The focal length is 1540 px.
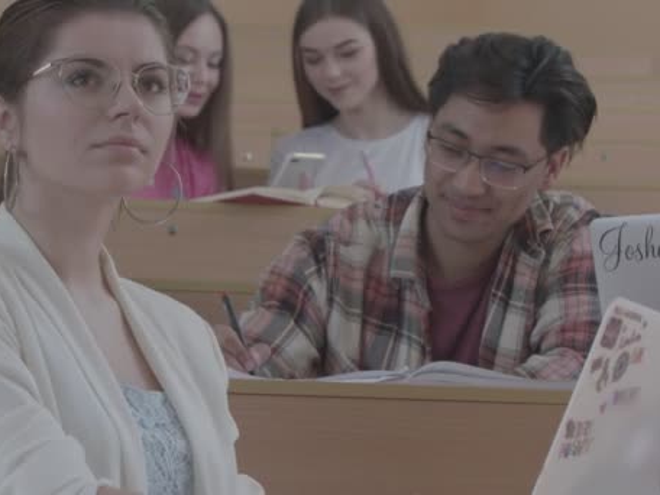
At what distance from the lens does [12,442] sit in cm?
113

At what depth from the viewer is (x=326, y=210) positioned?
9.75 feet

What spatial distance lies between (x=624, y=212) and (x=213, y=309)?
1397mm

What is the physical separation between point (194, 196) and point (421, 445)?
1825 millimetres

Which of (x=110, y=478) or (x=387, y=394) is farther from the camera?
(x=387, y=394)

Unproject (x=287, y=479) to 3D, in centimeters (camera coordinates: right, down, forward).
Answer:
(-5, 26, 173)

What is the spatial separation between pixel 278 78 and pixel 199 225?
7.94 feet

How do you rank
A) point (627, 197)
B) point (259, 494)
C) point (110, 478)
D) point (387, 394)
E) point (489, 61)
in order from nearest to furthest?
point (110, 478)
point (259, 494)
point (387, 394)
point (489, 61)
point (627, 197)

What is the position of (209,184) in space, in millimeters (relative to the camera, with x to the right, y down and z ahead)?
(-272, -141, 3467)

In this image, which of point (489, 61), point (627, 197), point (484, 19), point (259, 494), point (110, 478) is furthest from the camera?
point (484, 19)

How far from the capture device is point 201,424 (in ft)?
4.34

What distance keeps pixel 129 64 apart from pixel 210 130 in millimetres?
2199

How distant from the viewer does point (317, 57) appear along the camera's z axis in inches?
140

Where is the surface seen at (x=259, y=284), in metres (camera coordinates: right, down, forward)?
(-0.10, 0.05, 2.14)

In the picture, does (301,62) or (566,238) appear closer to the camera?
(566,238)

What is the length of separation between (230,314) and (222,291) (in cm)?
24

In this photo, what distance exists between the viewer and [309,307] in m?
2.10

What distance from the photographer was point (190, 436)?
51.2 inches

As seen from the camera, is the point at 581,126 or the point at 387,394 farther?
the point at 581,126

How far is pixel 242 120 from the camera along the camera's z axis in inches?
194

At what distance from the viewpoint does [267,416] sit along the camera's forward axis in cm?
173

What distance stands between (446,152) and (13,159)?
84 centimetres

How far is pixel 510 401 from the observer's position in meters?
1.72
